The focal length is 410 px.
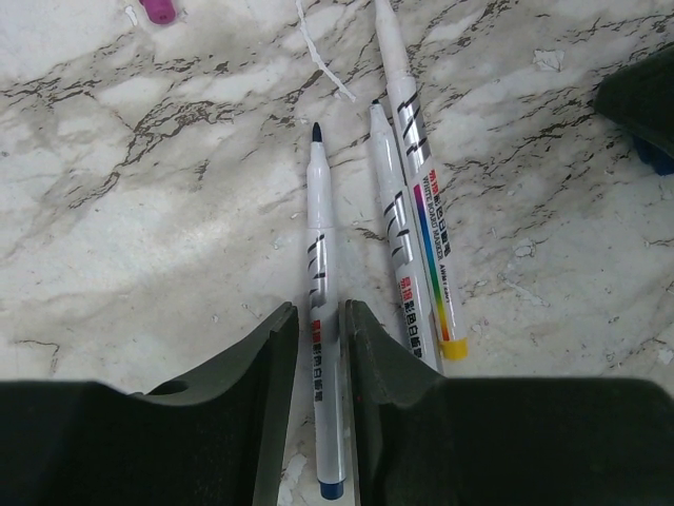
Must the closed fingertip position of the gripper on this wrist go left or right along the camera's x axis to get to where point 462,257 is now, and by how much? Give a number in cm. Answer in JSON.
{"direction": "right", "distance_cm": 5.3}

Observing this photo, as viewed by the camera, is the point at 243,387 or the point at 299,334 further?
the point at 299,334

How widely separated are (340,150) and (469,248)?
5.9 centimetres

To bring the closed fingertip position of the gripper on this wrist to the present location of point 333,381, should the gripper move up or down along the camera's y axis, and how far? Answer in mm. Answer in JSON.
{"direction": "down", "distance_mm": 25}

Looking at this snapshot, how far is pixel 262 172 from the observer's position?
0.481ft

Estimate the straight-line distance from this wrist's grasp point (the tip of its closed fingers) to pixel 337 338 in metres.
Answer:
0.012

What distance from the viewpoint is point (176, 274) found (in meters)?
0.149

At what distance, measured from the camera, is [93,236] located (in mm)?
146

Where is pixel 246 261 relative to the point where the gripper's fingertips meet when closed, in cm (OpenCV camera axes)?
(-2.7, -1.7, 0.0)

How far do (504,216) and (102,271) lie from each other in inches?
5.82

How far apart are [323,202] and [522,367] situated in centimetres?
9.9

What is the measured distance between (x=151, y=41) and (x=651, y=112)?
166mm

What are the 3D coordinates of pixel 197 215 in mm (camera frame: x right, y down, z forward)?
(-51, -15, 147)

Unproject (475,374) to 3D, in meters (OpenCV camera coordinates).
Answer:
(0.052, 0.045, 0.158)

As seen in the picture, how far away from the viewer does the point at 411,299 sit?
144 mm

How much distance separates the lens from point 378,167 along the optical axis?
0.143 meters

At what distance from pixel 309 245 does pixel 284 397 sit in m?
0.055

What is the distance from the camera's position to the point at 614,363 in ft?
0.526

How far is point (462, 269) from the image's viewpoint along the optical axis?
15.4 centimetres

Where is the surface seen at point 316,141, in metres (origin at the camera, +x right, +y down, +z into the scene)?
(-0.009, -0.041, 0.144)

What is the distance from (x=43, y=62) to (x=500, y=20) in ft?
0.524

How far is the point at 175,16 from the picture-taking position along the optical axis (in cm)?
13.7

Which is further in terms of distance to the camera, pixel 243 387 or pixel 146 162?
pixel 146 162

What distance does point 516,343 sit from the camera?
0.157m
